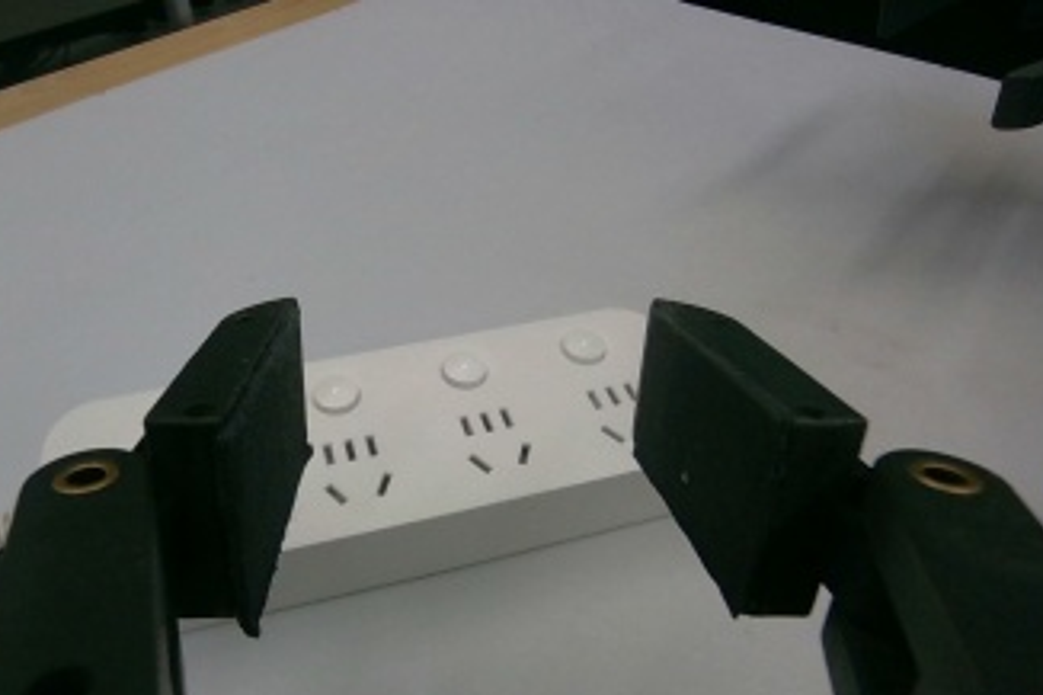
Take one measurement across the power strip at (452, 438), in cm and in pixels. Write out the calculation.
True size ≈ 7.4 cm
Endpoints: (435, 343), (476, 563)
Size in pixels = √((476 − 435)² + (563 − 343)²) = 224 px
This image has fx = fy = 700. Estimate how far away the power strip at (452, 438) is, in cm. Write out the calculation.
Depth = focal length × true size / size in pixels = 700 × 7.4 / 224 = 23.1 cm
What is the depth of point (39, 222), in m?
0.344
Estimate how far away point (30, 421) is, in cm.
25.5
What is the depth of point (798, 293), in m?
0.304
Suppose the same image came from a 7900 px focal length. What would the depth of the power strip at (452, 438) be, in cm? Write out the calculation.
Depth = focal length × true size / size in pixels = 7900 × 7.4 / 224 = 261.0 cm
